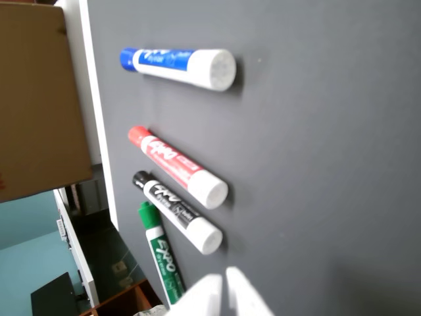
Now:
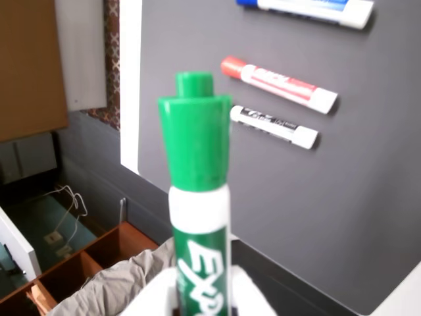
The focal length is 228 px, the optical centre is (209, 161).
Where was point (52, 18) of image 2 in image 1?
[71, 87]
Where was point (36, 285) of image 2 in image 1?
[93, 314]
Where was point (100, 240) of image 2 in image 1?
hidden
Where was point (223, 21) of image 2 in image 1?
[135, 87]
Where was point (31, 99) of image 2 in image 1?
[56, 157]
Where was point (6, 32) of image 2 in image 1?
[29, 104]
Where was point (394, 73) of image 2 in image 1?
[282, 154]
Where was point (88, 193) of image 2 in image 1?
hidden
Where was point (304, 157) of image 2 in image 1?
[216, 259]
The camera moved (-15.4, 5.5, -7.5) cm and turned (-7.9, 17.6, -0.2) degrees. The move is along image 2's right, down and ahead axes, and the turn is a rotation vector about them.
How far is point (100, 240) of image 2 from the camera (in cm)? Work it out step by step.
Same point in image 1: hidden, so can't triangulate
Depth by eye ≈ 192.2 cm
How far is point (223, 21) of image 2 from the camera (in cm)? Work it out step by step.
Same point in image 1: (135, 87)
Lens distortion: small
Without the rotation = (135, 87) rotated by (7.9, -17.6, 0.2) degrees = (38, 33)
Disparity in x = 38 − 223 = -185 px
Pixels from centre = 38 − 209 = -171 px
Depth = (focal length × move right − pixels from centre × move ahead) ÷ disparity = (228 × (-15.4) − (-171) × (-7.5)) ÷ (-185) = (-3511.2 − 1282.5) ÷ (-185) = -4793.7 ÷ (-185) = 25.9 cm
